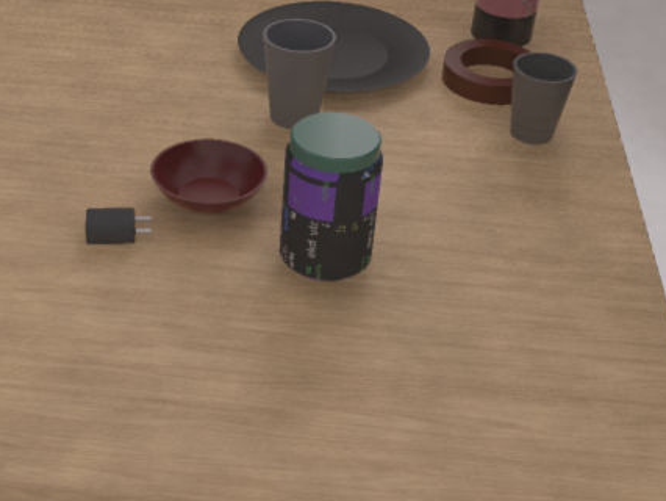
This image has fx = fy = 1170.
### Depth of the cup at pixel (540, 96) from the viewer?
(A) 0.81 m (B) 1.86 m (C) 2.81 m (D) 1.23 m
D

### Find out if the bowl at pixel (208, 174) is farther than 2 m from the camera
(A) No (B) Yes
A

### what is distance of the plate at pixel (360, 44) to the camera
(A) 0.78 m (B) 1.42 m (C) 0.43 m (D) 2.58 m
B

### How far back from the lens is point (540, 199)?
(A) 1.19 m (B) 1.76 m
A

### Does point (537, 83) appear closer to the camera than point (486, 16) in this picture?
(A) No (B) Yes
B

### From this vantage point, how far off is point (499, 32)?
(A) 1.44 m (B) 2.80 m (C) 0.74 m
A

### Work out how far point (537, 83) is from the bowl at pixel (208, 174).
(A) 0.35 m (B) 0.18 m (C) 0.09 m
A

